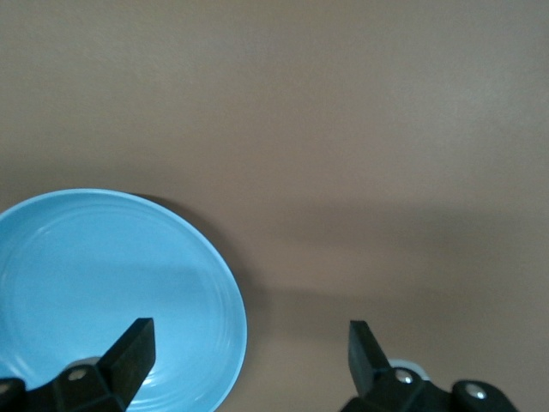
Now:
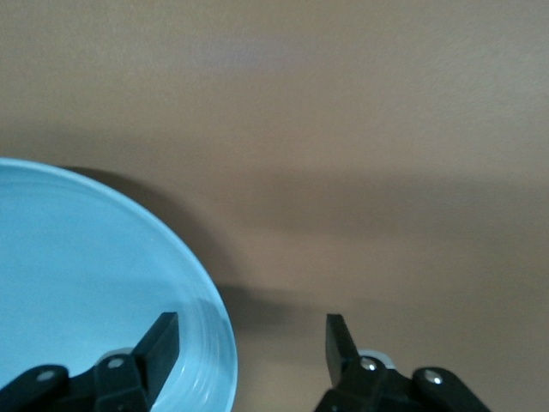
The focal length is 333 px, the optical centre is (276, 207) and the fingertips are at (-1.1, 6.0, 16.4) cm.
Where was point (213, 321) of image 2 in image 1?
[230, 303]
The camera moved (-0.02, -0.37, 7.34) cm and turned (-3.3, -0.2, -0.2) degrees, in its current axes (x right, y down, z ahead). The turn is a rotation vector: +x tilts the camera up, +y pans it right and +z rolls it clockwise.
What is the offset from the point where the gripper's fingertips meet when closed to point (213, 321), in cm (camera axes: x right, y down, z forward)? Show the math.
Same point in image 1: (230, 303)
Lens distortion: small
With the camera's turn undone = (230, 303) rotated by (3.3, 0.2, 0.2) degrees = (232, 282)
Disparity in y = 282 - 321 = -39 px
Pixels from centre = 282 - 207 = 75 px
Depth = (focal length * move down - pixels from centre * move ahead) / disparity = (333 * (-0.37) - 75 * 7.34) / (-39) = (-123.21 - 550.5) / (-39) = -673.71 / (-39) = 17.3 cm
Right of the camera = (x - centre x) * depth / focal length = (213 - 276) * 17.3 / 333 = -3.3 cm
Down from the camera = (y - centre y) * depth / focal length = (321 - 207) * 17.3 / 333 = 5.9 cm
From the fingertips = (right, down, depth) - fingertips = (-3.3, 5.9, 17.3) - (-1.1, 6.0, 16.4) = (-2.2, -0.1, 0.9) cm
Would the fingertips close on that exact spot? maybe
